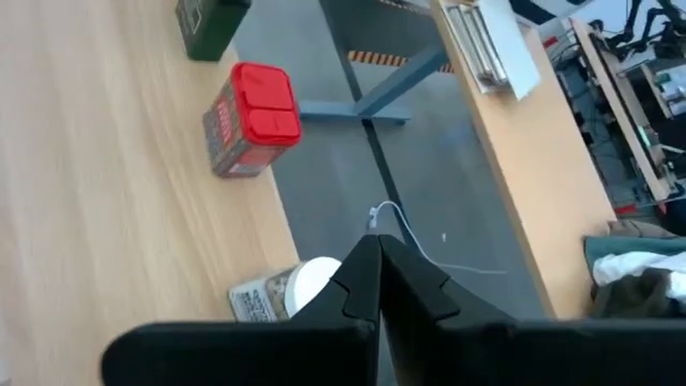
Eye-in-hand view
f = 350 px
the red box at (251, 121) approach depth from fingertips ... 15 centimetres
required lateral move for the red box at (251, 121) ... Left
